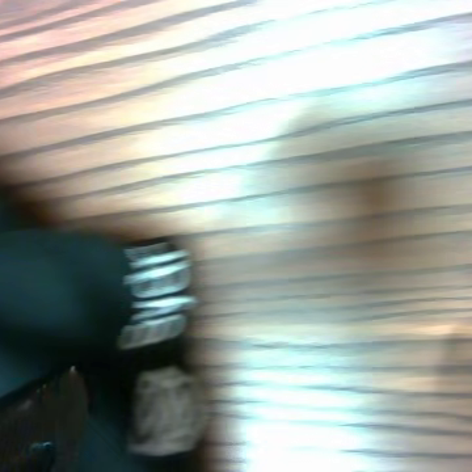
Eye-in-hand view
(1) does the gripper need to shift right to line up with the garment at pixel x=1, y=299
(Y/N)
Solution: N
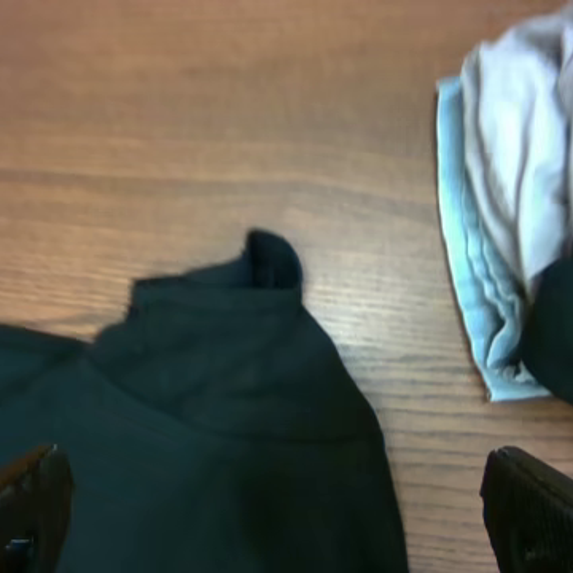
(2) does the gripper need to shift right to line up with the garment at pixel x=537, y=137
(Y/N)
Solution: Y
